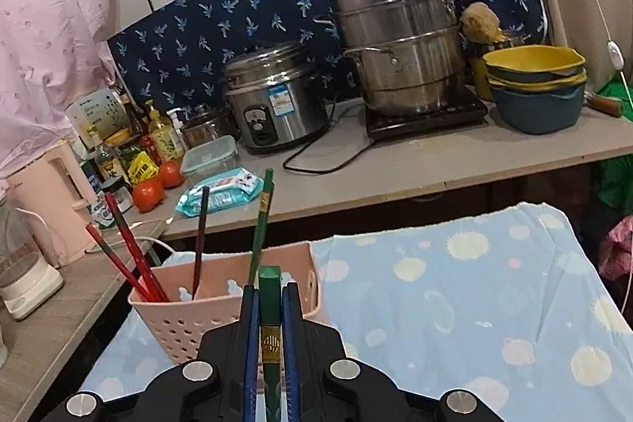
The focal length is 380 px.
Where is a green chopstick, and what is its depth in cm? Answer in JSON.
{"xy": [261, 236], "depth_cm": 34.7}
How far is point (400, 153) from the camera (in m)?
0.75
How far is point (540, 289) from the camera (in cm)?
36.0
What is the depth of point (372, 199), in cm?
64.2
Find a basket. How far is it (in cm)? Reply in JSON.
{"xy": [180, 323], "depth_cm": 34.9}
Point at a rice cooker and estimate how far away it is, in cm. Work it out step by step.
Location: (271, 85)
Edges: (259, 49), (288, 146)
Size in the image = sqrt((288 - 259)^2 + (146 - 49)^2) = 101 px
Real size ≈ 25.9 cm
Distance from the camera = focal length * real size / size in the image = 380 * 25.9 / 101 = 97.4 cm
